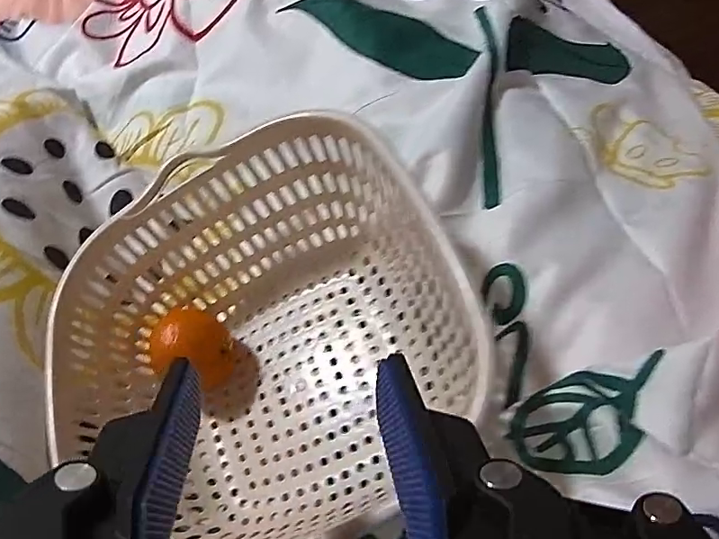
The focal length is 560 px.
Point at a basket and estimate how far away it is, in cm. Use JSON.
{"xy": [304, 238], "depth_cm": 26.3}
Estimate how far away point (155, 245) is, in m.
0.255
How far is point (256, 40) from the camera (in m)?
0.372
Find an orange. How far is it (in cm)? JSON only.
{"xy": [184, 332], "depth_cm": 24.3}
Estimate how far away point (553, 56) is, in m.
0.325
